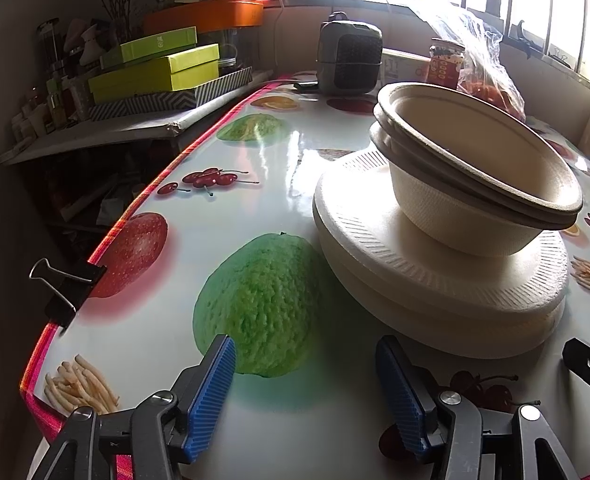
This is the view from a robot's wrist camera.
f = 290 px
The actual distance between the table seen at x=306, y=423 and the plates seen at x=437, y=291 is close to 76 millimetres.
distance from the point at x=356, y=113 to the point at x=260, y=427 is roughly 385 millimetres
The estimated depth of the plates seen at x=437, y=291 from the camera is 108 millimetres.
